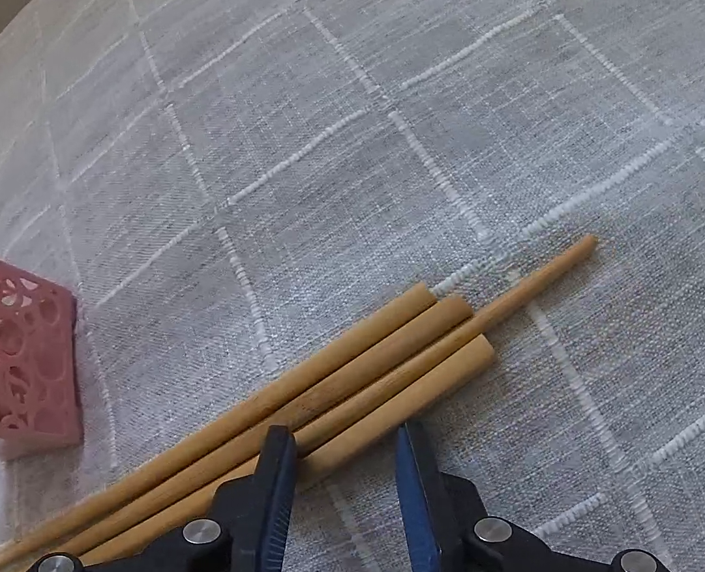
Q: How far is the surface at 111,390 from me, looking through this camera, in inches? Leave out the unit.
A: 6.2
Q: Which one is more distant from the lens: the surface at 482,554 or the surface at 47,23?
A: surface at 47,23
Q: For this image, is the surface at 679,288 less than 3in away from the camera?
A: no
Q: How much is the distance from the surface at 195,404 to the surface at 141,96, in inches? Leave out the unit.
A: 5.5
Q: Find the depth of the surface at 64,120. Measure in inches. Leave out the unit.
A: 8.3
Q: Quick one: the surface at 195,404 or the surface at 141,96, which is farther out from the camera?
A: surface at 141,96
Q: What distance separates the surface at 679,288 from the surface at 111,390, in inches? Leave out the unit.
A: 7.3
